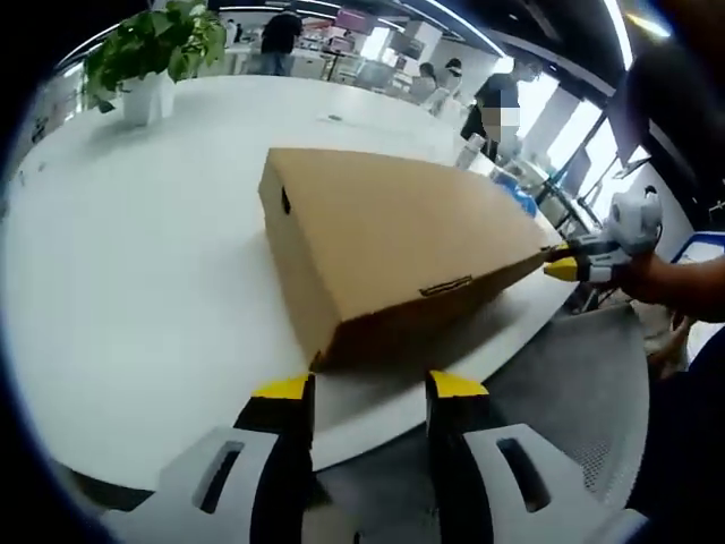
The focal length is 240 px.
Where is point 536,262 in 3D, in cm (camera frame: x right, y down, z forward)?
(18.0, -0.8, 21.7)

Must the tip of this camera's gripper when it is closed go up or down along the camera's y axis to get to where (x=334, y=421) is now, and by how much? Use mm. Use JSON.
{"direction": "down", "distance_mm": 60}

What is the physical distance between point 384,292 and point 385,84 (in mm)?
3285

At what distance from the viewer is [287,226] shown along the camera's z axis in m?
0.135

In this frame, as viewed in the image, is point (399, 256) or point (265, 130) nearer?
point (399, 256)

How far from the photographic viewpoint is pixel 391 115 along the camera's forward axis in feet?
2.347

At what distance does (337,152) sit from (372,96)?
37.43 inches

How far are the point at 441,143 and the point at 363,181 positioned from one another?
67.4cm

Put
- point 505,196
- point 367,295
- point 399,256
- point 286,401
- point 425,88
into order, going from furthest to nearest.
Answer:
point 425,88, point 505,196, point 399,256, point 367,295, point 286,401

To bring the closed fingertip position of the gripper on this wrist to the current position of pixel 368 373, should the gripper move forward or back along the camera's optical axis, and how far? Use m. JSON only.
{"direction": "forward", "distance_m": 0.056}

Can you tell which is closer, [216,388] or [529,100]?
[216,388]

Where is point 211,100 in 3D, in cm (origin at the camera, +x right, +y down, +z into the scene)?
(-42.8, -45.1, 40.7)

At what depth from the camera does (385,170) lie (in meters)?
0.190

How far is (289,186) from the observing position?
0.440 ft

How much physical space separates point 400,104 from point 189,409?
1238 millimetres

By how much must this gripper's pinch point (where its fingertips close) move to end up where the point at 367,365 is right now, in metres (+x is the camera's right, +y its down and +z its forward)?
(-0.001, 0.028, 0.060)

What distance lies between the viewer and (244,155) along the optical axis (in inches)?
11.59

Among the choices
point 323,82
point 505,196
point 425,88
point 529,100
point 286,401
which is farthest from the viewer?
point 529,100

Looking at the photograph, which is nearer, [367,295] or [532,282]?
[367,295]

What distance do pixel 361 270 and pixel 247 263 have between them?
142 millimetres

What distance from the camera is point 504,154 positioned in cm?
245.5

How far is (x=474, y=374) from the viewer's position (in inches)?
8.32

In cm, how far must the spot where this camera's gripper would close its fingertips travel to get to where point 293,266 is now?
6.7

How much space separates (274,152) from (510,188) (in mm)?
611

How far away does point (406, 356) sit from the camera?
201 mm

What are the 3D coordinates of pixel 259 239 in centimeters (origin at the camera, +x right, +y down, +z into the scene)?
(-11.1, -3.0, 22.0)

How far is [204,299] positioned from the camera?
163 millimetres
